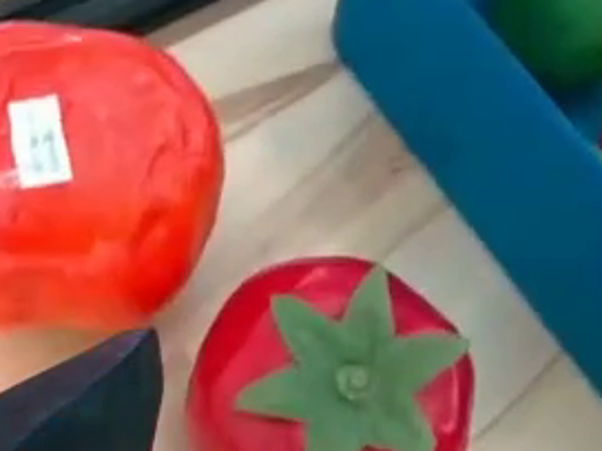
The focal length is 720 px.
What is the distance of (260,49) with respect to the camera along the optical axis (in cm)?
26.0

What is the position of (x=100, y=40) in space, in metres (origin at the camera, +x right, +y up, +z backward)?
(-0.045, 0.042, -0.166)

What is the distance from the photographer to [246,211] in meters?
0.228

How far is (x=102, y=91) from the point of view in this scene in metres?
0.159

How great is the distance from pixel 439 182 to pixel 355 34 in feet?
0.195

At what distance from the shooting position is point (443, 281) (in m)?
0.234

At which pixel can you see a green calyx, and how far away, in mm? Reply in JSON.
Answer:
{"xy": [330, 396], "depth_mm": 141}

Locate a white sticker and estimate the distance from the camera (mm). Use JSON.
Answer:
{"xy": [45, 166], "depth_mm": 150}

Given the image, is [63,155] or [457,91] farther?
[457,91]

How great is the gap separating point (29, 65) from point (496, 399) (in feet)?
0.526

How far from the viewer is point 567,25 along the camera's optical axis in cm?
24.8

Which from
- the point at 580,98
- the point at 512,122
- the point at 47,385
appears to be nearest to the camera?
the point at 47,385

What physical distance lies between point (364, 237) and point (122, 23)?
10.5 cm

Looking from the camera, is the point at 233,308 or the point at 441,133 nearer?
the point at 233,308

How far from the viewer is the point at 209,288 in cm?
21.3

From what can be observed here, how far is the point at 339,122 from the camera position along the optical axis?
25.4 centimetres

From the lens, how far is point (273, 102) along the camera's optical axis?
251 mm

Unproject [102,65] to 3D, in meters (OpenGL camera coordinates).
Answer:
(-0.044, 0.035, -0.162)
